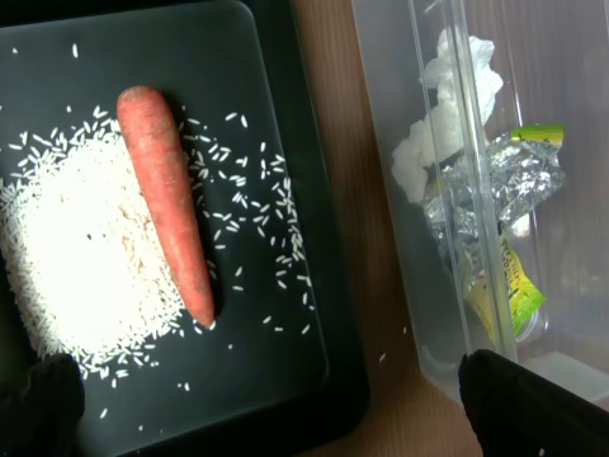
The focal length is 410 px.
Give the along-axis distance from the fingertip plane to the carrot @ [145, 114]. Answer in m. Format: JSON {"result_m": 0.149}
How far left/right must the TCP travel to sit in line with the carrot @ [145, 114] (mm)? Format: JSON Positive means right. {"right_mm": -64}
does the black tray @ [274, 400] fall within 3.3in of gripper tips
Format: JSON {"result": false}
